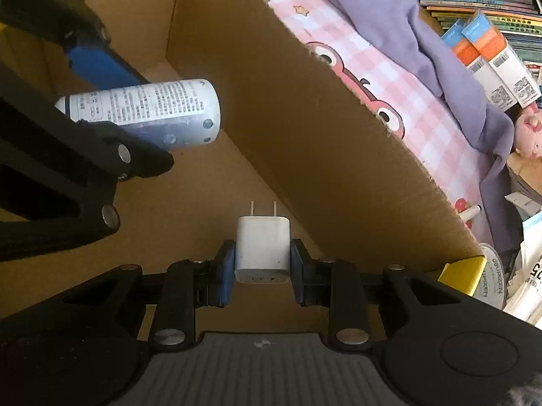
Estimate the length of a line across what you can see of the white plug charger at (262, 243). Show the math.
Real size ≈ 3.1 cm
Endpoints: (262, 215), (262, 283)
Size in pixels = 283 − 215 = 68 px
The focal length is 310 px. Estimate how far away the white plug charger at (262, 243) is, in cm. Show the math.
Distance from the camera = focal length × real size ÷ size in pixels = 310 × 3.1 ÷ 68 = 14.1 cm
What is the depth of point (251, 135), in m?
0.204
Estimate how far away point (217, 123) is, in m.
0.138
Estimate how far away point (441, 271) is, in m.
0.130
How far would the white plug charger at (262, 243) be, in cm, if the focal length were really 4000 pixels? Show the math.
Distance from the camera = focal length × real size ÷ size in pixels = 4000 × 3.1 ÷ 68 = 182.4 cm
